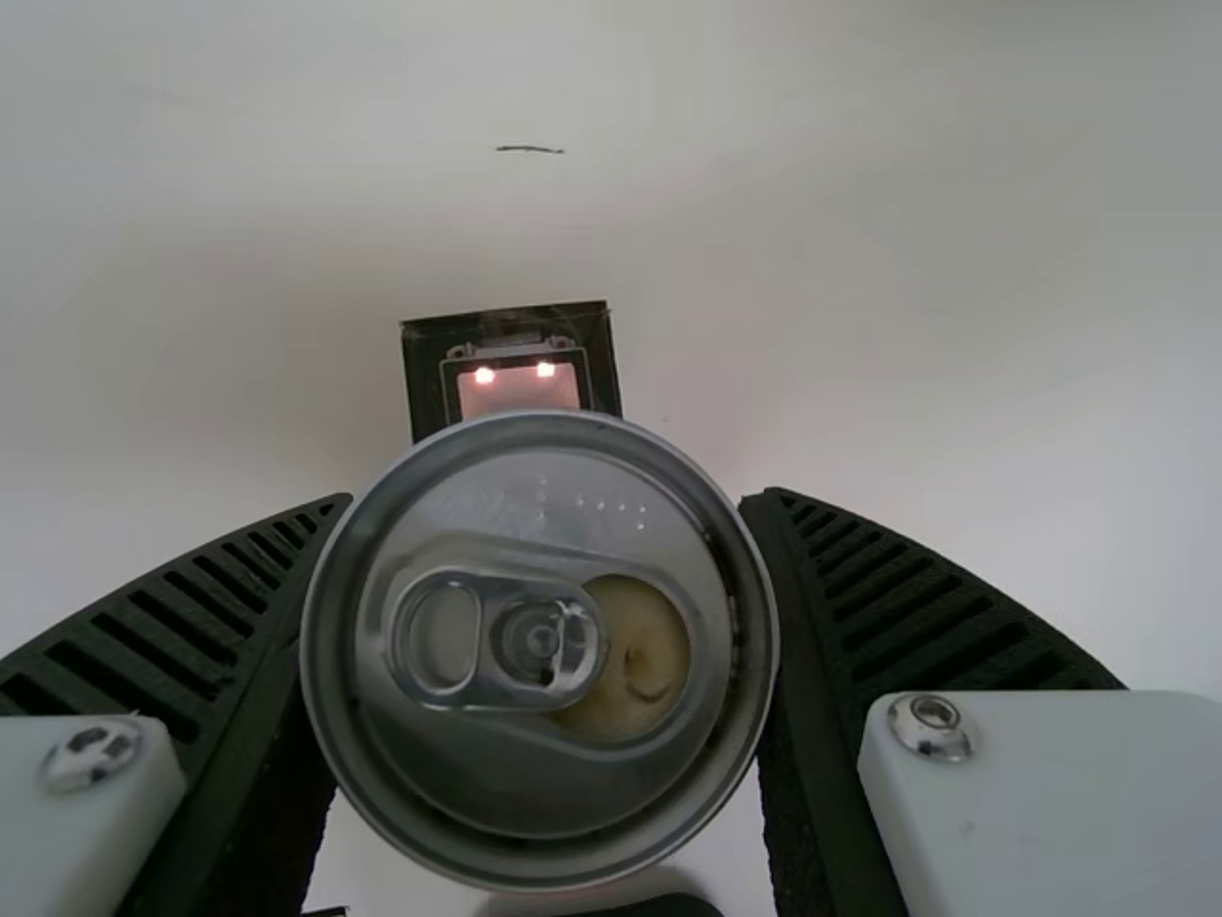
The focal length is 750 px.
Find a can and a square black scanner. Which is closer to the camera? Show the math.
Can: pixel (508, 784), depth ≈ 8.8 cm
Square black scanner: pixel (514, 342), depth ≈ 25.2 cm
Comparison: 8.8 < 25.2
Answer: can
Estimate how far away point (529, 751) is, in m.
0.089
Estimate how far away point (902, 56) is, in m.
0.273
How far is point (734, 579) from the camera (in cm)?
9.5
